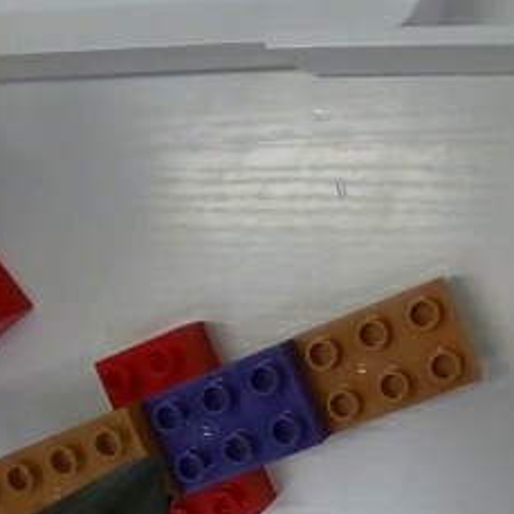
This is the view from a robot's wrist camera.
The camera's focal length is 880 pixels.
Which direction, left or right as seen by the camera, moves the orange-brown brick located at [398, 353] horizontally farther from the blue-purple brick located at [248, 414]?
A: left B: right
B

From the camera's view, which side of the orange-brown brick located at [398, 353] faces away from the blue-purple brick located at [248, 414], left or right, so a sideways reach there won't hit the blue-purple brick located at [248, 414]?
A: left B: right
B

